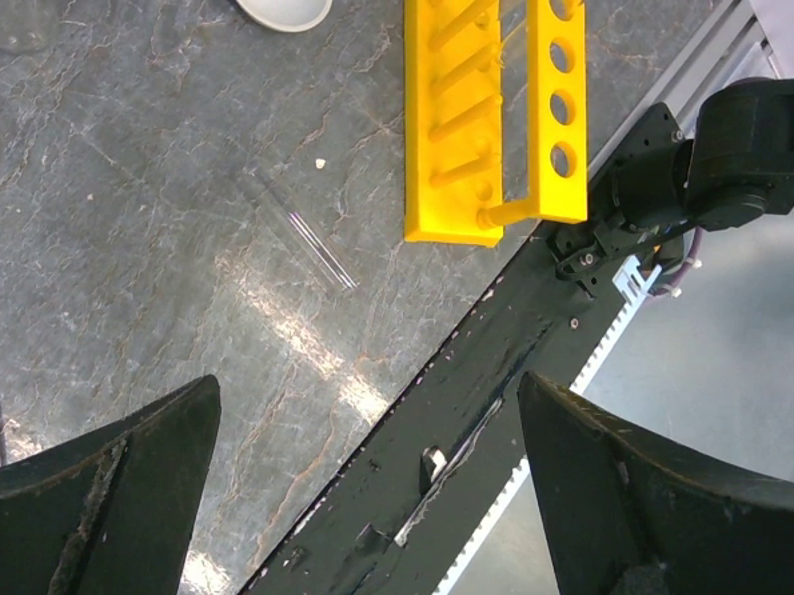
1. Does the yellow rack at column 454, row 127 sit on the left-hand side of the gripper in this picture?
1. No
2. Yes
1.
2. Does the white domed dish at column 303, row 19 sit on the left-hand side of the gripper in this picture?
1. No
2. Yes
2.
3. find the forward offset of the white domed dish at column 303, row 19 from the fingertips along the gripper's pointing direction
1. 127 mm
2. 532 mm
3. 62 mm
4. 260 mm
4.
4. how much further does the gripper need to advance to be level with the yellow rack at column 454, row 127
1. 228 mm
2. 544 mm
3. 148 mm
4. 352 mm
1.
